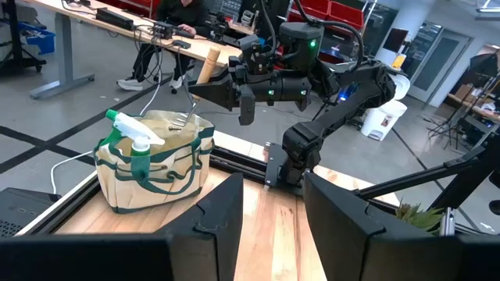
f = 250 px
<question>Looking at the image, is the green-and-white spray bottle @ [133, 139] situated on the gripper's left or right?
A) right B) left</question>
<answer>B</answer>
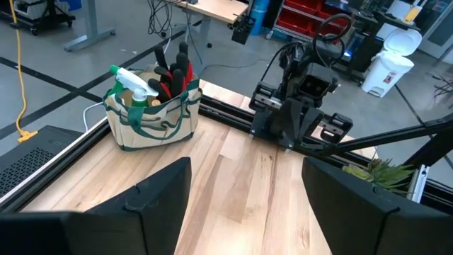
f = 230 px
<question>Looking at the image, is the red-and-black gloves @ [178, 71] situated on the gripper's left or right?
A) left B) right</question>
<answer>A</answer>
